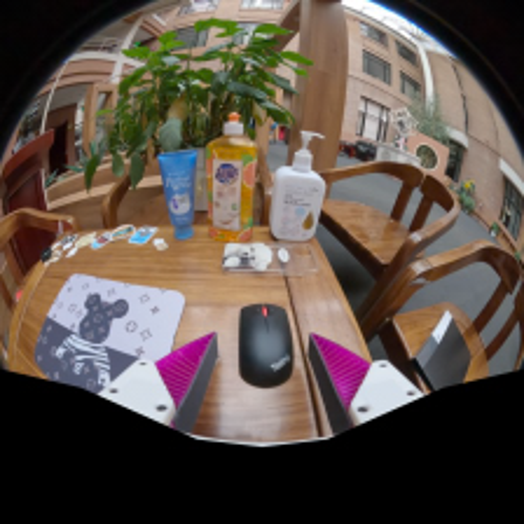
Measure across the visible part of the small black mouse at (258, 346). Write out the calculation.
Actual size ≈ 5.1 cm
Edges: (239, 346), (291, 346)
Apparent size = 291 - 239 = 52 px
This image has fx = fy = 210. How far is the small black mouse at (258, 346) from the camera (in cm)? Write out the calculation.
Depth = focal length × actual size / apparent size = 210 × 5.1 / 52 = 20.6 cm
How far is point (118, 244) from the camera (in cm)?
33.3
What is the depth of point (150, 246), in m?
0.336
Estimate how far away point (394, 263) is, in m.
0.568
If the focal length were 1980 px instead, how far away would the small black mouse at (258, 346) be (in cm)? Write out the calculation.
Depth = focal length × actual size / apparent size = 1980 × 5.1 / 52 = 194.2 cm
